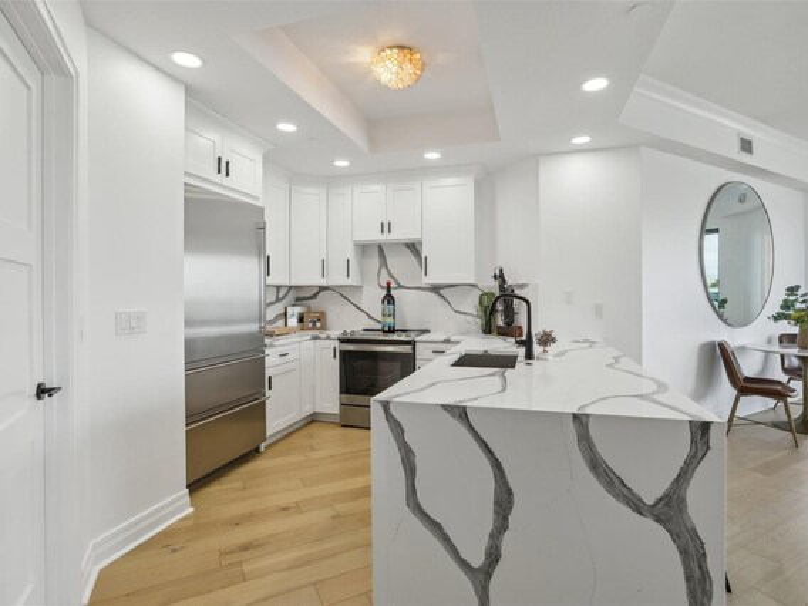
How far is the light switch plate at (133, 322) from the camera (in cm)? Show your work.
Endpoints: (115, 322), (146, 322)
Actual size ≈ 15.1 cm
Size in pixels = 146 - 115 = 31 px
Focal length ≈ 430 px
Distance = focal length × actual size / size in pixels = 430 × 15.1 / 31 = 209.5 cm
